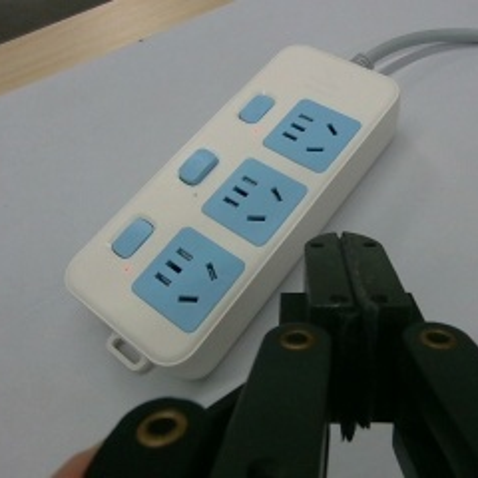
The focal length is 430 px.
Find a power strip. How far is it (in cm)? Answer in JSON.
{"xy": [182, 265], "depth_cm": 17.1}
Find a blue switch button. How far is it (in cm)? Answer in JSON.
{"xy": [136, 234], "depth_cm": 18.0}
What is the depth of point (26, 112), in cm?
26.9
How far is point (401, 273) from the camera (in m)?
0.191
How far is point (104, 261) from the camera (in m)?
0.176
